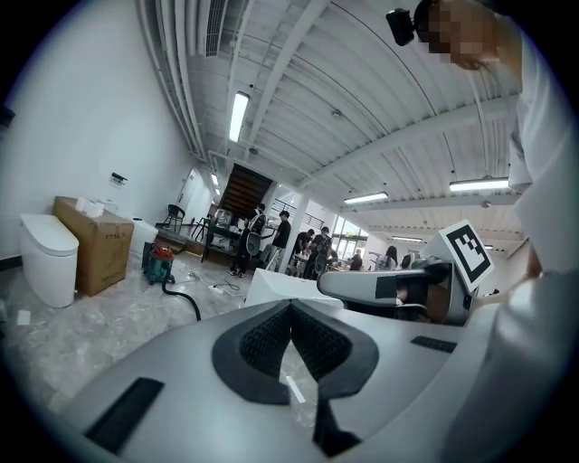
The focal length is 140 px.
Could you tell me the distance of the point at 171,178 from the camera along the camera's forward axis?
2.741m

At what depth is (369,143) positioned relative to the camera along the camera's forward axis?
1.788m

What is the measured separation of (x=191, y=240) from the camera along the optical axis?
117.54 inches

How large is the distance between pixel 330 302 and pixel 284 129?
281.5cm

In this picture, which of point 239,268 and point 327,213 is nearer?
point 239,268

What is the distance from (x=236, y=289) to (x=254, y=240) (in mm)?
1060

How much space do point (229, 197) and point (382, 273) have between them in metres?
5.350

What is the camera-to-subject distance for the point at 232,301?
170.2cm

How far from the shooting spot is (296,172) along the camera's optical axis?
3.561 metres

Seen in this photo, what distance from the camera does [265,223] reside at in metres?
2.986

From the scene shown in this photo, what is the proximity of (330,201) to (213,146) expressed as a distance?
3938 millimetres

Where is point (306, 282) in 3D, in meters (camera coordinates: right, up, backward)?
(0.250, -0.719, -1.899)

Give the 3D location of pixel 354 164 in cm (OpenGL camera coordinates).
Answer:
(119.3, 126.0, -221.2)

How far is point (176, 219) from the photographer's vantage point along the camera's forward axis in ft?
10.551

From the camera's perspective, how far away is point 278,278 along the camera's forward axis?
1.626m

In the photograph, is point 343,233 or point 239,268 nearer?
point 239,268

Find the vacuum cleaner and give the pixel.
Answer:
[161, 263]

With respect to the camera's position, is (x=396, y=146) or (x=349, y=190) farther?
(x=349, y=190)
